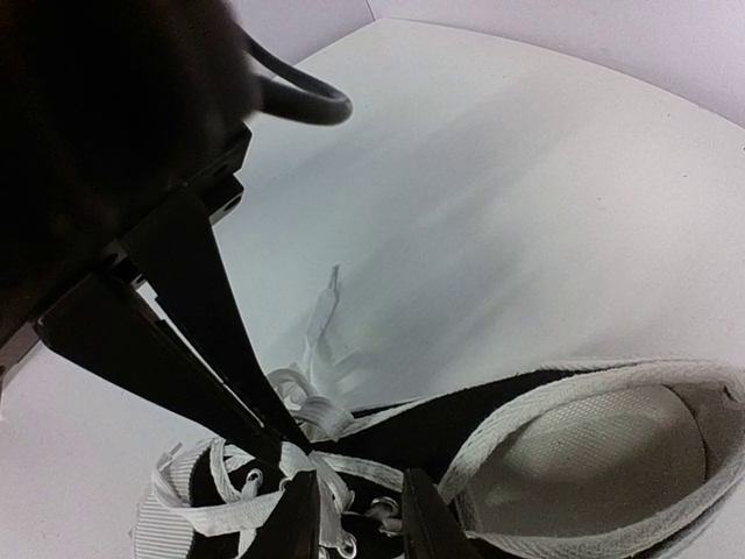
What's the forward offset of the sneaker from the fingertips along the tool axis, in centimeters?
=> 0.9 cm
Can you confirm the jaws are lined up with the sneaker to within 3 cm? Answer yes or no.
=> No
